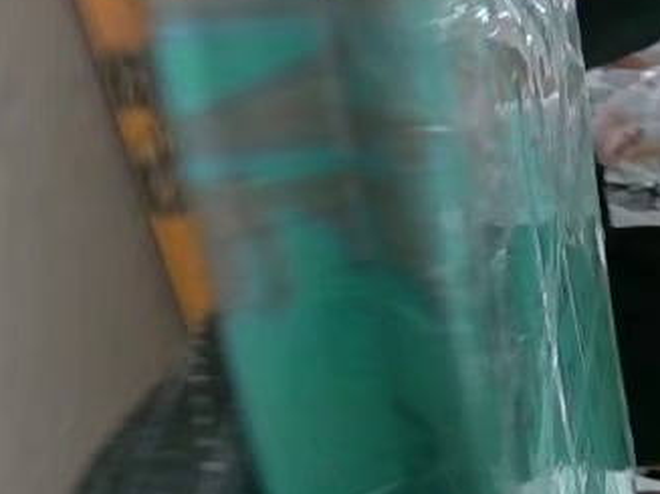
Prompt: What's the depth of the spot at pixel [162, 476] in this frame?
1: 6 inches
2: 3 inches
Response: 2

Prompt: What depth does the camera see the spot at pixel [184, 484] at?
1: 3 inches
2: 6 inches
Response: 1

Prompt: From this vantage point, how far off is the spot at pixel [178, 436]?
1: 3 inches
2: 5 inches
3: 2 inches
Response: 1

